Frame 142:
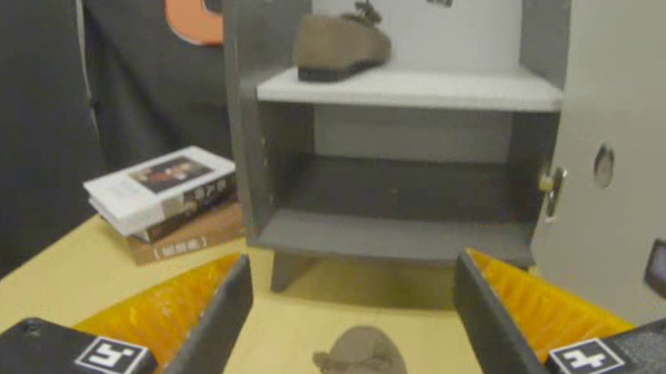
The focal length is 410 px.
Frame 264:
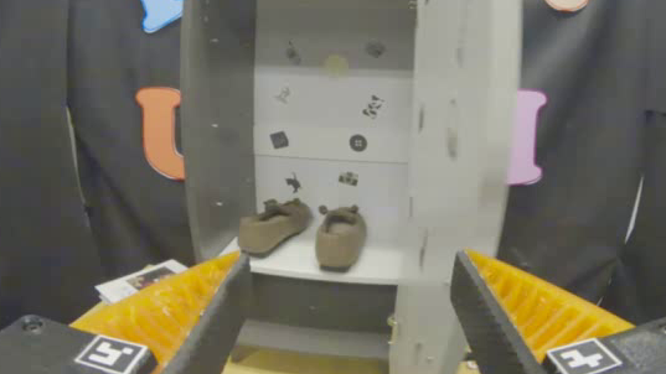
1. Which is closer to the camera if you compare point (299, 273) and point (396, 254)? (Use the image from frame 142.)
point (396, 254)
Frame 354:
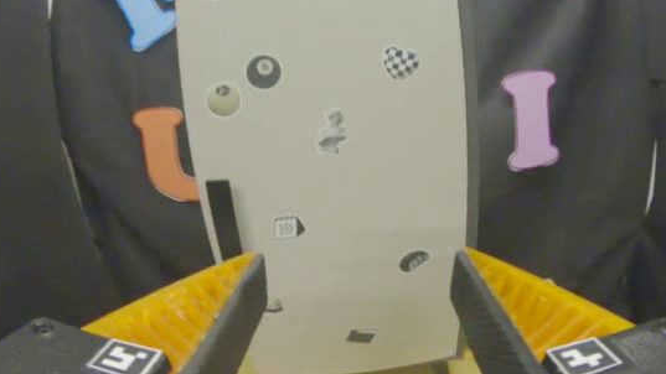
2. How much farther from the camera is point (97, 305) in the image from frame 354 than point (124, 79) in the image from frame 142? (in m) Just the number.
0.219
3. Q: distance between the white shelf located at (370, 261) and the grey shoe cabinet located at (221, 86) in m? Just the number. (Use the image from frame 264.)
0.462
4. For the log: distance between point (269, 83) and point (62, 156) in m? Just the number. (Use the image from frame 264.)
0.818
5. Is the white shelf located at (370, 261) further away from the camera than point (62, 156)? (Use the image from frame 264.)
nope
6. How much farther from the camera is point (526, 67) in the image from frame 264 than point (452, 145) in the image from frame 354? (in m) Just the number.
0.462
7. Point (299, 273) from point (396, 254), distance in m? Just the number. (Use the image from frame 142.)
0.200
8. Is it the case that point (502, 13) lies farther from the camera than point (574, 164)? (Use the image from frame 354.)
nope
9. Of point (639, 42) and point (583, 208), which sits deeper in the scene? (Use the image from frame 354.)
point (583, 208)
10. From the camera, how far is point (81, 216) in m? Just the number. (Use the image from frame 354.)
1.135
